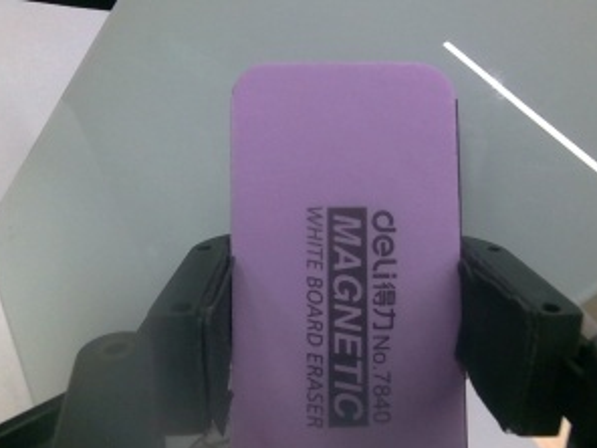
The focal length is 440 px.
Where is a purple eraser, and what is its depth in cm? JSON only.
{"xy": [347, 412], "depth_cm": 8.0}
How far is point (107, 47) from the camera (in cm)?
20.6
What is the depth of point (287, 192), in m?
0.083
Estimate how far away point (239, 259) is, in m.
0.083
